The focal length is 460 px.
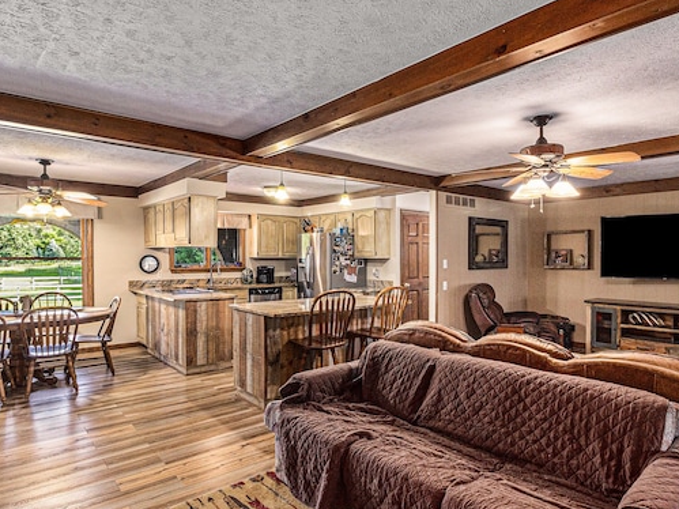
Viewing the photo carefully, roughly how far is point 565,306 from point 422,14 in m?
6.22

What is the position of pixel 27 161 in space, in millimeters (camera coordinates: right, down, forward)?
(-3373, -1014, 5117)

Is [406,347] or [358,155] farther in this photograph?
[358,155]

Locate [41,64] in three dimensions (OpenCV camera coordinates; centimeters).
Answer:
(-157, -100, 248)

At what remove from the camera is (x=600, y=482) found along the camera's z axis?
185 cm

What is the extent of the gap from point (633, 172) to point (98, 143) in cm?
581

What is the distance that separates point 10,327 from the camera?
4.44 m

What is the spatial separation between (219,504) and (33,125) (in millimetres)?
2645

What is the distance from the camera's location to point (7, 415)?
413 centimetres

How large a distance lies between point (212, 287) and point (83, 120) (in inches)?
164

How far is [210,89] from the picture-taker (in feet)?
9.16

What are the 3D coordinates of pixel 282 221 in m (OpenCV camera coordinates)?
(-1.00, -0.59, 8.15)

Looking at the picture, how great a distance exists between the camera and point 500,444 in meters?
2.23

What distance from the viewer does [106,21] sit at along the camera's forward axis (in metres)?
1.97

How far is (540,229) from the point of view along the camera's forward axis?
723cm

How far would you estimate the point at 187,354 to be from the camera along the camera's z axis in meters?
5.35

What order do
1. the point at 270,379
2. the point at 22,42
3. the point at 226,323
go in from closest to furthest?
the point at 22,42 → the point at 270,379 → the point at 226,323

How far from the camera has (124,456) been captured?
3.29 metres

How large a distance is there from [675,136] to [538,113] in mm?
1560

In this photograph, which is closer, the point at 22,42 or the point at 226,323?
the point at 22,42

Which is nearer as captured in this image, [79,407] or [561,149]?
[561,149]

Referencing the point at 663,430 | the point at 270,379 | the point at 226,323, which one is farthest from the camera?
the point at 226,323

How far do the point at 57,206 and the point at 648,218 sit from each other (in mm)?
7166
